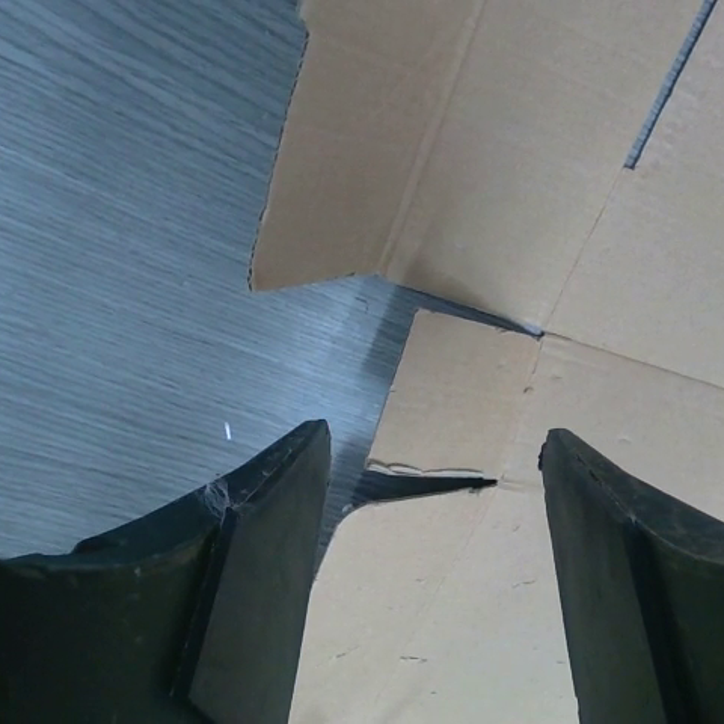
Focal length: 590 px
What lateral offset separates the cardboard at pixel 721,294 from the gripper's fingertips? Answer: Right: 10.5cm.
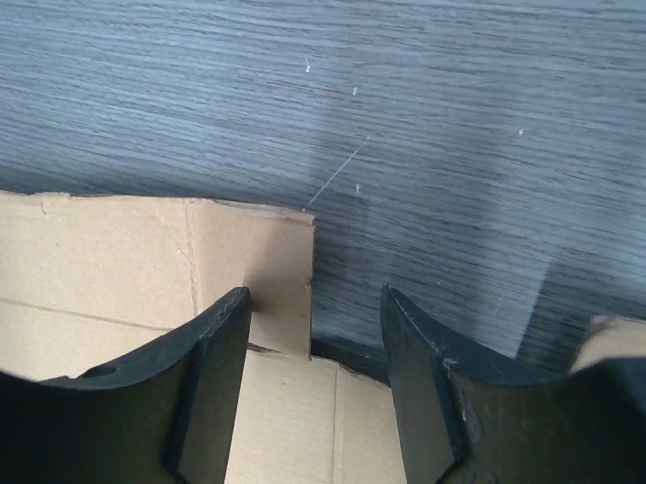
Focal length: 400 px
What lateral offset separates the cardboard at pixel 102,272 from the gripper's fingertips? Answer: Left: 10.1cm.
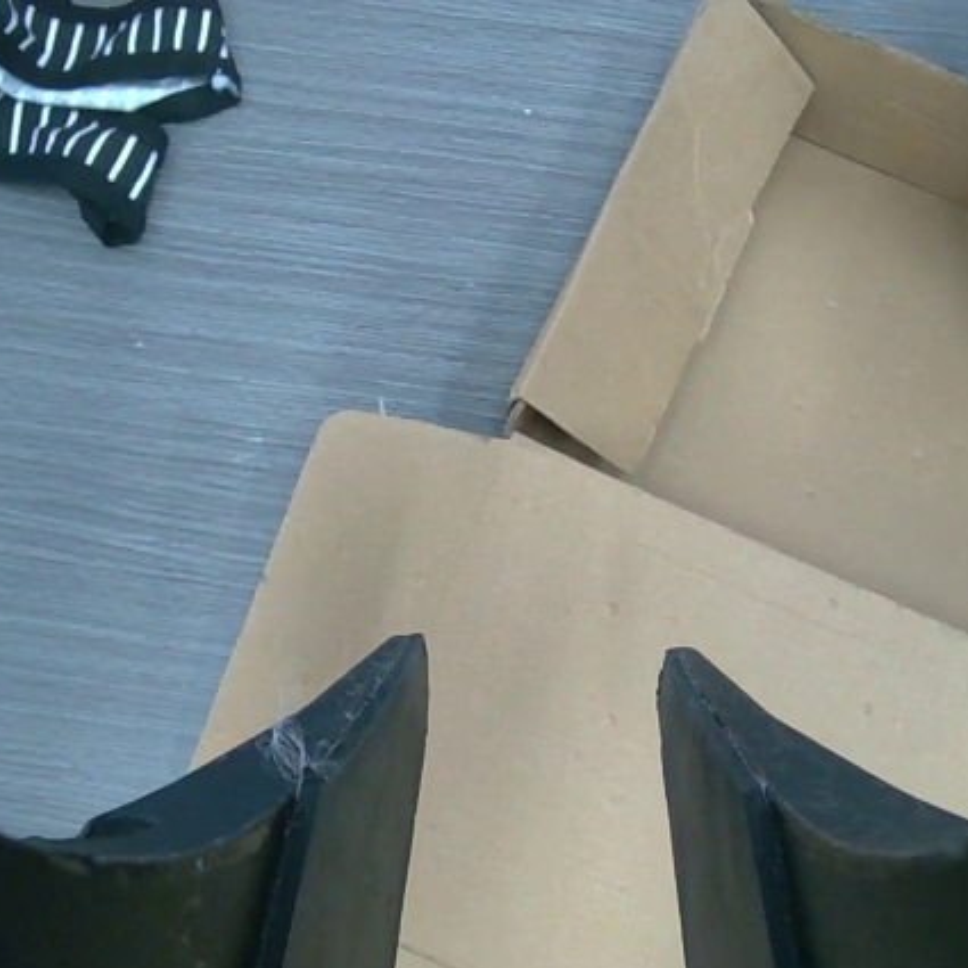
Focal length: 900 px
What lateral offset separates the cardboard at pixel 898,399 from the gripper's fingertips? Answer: Right: 14.3cm.
